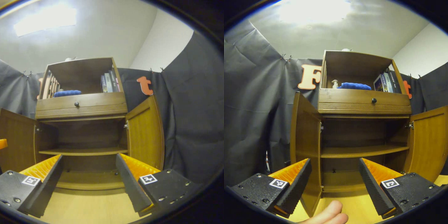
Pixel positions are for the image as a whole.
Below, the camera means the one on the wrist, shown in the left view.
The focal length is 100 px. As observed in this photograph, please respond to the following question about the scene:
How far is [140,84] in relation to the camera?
1.151 metres

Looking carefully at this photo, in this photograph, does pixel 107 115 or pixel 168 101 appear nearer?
pixel 107 115

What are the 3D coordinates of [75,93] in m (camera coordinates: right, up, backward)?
(-0.225, 0.135, -0.586)

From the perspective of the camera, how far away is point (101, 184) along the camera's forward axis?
1.715ft

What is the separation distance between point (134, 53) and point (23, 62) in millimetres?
2862

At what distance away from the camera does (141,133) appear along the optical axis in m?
0.392

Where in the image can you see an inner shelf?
(83, 151)

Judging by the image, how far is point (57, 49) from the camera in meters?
1.559

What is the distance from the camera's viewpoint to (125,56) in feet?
7.532

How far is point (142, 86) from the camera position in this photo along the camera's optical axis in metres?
1.149

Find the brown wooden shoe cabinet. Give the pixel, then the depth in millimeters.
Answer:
(80, 107), 533 millimeters

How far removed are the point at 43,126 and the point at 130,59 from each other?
2755 millimetres

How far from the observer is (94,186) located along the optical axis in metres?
0.490

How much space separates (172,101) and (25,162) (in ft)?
4.979

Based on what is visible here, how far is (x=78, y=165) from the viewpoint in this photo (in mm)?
764

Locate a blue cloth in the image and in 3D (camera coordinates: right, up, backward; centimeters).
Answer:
(67, 93), at (-27.6, 13.8, -57.2)

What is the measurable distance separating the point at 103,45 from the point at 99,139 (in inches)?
87.74

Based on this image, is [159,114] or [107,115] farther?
[107,115]

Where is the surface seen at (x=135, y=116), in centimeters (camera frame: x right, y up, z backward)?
(11.1, -2.4, -45.3)

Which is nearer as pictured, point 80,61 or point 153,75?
point 80,61
